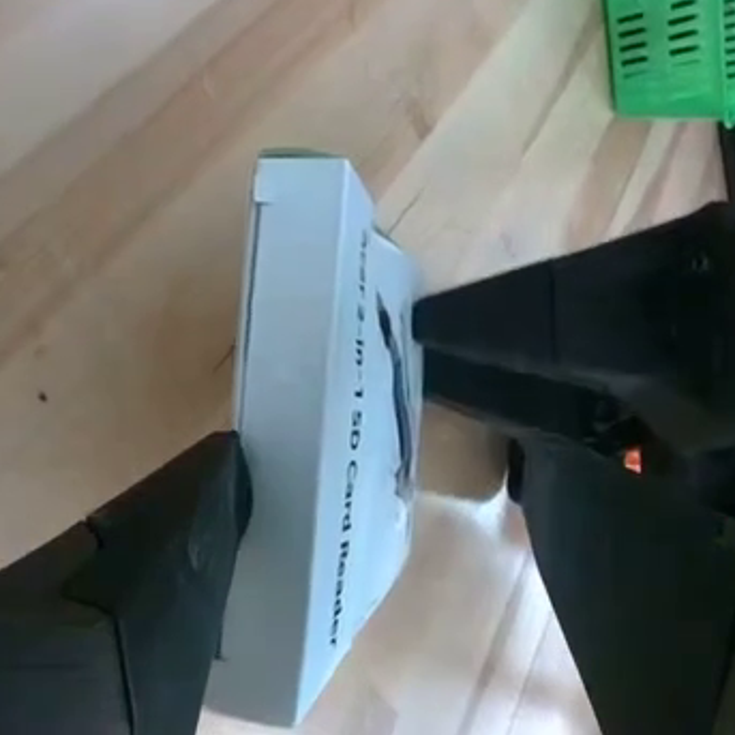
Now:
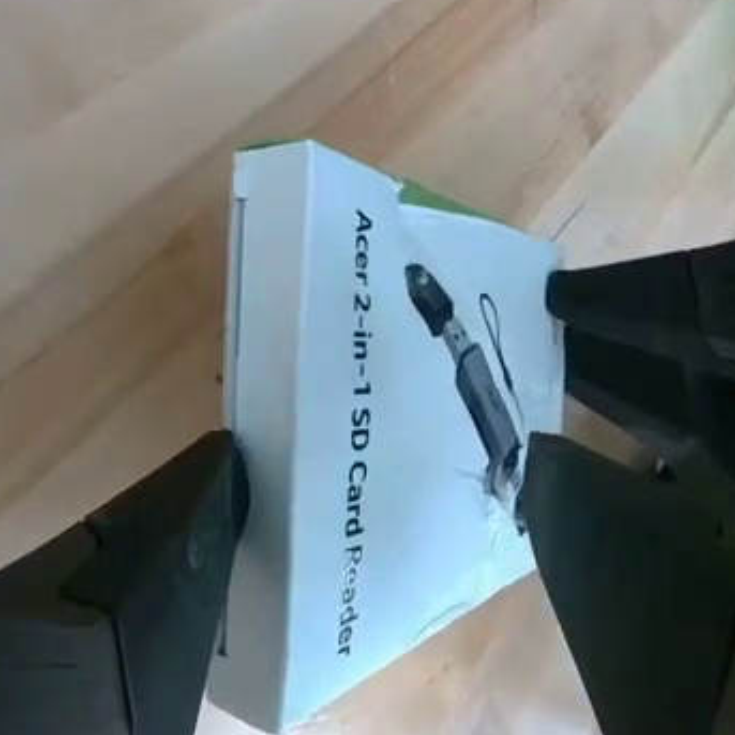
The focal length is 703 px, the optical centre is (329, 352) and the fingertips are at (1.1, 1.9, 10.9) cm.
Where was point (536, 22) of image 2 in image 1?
[356, 25]
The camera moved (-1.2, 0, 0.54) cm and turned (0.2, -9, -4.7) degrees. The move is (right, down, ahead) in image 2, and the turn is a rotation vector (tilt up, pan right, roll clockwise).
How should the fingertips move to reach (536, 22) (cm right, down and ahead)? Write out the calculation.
Same point in image 1: (356, 25)
Lens distortion: small
Corrected for the turn = (356, 25) rotated by (-0.2, 9, 4.7) degrees = (495, 29)
Disparity in x = 495 - 536 = -41 px
Pixels from centre = 495 - 329 = 166 px
Depth = (focal length * move right - pixels from centre * move ahead) / disparity = (703 * (-1.2) - 166 * 0.54) / (-41) = (-843.6 - 89.64) / (-41) = -933.24 / (-41) = 22.8 cm
Right of the camera = (x - centre x) * depth / focal length = (536 - 329) * 22.8 / 703 = 6.7 cm
Down from the camera = (y - centre y) * depth / focal length = (22 - 352) * 22.8 / 703 = -10.7 cm
From the fingertips = (right, down, depth) - fingertips = (6.7, -10.7, 22.8) - (1.1, 1.9, 10.9) = (5.6, -12.6, 11.9) cm
Between the fingers? no
